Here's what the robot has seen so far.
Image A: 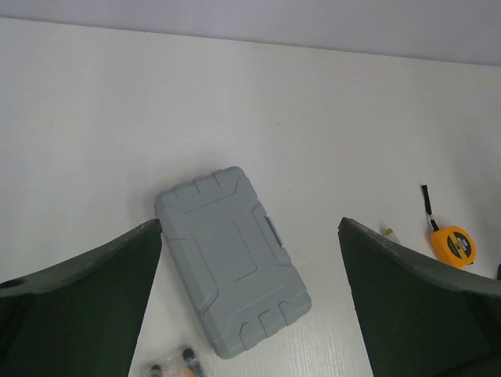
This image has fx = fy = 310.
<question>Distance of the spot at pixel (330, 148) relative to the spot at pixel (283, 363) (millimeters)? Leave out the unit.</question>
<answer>305</answer>
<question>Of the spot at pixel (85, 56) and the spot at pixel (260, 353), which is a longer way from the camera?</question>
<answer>spot at pixel (85, 56)</answer>
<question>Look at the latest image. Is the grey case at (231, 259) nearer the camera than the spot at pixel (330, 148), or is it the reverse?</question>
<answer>grey case at (231, 259)</answer>
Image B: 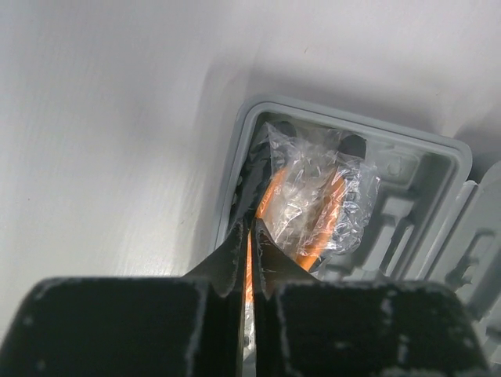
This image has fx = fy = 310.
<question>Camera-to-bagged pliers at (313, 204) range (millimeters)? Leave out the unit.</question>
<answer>146</answer>
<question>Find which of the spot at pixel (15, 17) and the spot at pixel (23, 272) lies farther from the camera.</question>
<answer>spot at pixel (23, 272)</answer>
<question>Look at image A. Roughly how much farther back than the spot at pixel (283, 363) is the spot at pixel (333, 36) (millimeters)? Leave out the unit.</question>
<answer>197</answer>
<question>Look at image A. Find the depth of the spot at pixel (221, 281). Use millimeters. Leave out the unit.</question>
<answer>328</answer>
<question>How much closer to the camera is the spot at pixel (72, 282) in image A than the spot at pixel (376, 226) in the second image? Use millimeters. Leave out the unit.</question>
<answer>88</answer>
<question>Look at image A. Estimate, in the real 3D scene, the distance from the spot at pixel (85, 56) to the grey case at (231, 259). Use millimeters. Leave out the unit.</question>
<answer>363</answer>
